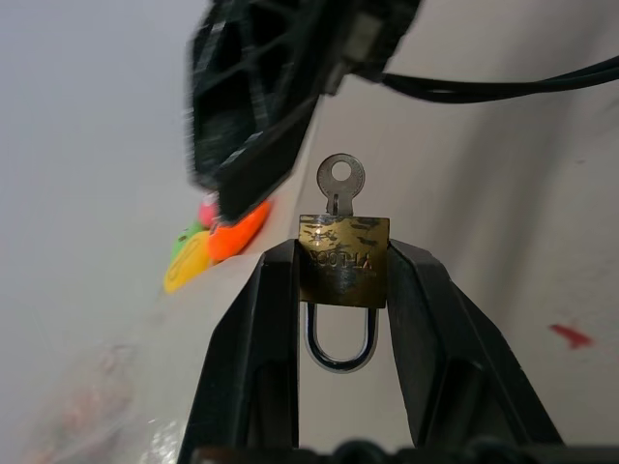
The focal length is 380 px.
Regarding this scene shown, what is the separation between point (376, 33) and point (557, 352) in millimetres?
134

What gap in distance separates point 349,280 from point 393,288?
11 mm

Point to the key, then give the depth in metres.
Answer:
[340,185], 0.099 metres

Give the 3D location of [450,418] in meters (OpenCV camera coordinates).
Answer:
(0.024, 0.031, 0.064)

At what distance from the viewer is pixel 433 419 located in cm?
6.5

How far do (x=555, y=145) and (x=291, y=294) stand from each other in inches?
7.75

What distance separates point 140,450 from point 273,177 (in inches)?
9.42

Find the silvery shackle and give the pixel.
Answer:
[338, 349]

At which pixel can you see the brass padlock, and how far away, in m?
(343, 264), 0.094 m

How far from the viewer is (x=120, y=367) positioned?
404mm

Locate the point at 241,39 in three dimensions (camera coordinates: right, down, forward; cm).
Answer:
(-1.4, -3.9, 7.5)

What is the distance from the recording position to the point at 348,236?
0.094 metres

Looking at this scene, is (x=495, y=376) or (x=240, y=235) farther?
(x=240, y=235)

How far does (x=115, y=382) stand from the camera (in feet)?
1.287

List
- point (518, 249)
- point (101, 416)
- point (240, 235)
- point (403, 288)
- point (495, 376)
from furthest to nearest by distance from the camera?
point (240, 235), point (101, 416), point (518, 249), point (403, 288), point (495, 376)

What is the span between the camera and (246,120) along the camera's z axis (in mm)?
76

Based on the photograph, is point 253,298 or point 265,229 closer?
point 253,298

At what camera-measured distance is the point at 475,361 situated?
60mm

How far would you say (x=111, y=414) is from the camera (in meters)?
0.358

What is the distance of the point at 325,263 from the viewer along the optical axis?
0.315ft
